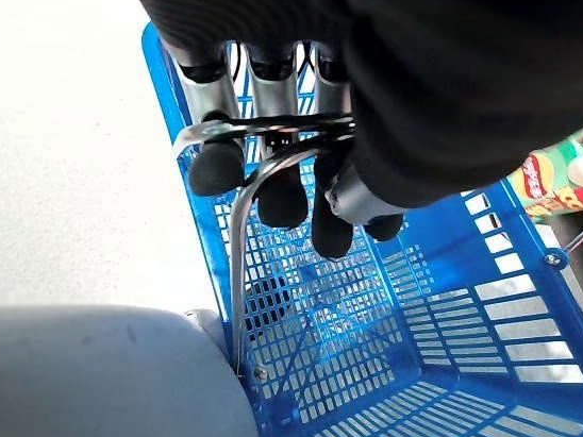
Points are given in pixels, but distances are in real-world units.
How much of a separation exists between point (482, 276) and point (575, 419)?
13.2 centimetres

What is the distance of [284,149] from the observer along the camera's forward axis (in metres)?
0.121

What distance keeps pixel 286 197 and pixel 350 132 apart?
0.035 metres

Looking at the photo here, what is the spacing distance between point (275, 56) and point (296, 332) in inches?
12.03

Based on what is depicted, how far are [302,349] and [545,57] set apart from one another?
35.5cm

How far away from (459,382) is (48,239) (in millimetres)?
460

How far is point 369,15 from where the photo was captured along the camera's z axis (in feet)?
0.193

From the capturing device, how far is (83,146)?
0.381 meters

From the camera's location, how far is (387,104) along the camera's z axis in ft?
0.211

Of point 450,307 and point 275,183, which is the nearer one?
point 275,183

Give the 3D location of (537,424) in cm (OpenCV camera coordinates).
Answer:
(20.9, 17.5, 28.4)

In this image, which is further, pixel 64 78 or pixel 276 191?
pixel 64 78

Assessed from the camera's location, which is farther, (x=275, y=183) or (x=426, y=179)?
(x=275, y=183)

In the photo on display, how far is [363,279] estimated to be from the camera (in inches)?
16.36

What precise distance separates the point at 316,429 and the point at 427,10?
1.211ft

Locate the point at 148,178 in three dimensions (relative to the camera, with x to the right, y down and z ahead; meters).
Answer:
(-0.170, -0.048, 0.390)

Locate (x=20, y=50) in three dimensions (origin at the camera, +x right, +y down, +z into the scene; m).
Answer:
(-0.327, -0.203, 0.396)

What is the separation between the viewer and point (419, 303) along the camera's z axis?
39.9 cm

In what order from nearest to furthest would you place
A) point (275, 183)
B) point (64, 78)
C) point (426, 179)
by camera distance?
point (426, 179) → point (275, 183) → point (64, 78)

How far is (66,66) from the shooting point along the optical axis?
408 millimetres

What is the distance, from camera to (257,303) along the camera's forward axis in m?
0.358

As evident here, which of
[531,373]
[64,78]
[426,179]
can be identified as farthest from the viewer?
[64,78]

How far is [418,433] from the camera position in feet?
1.007
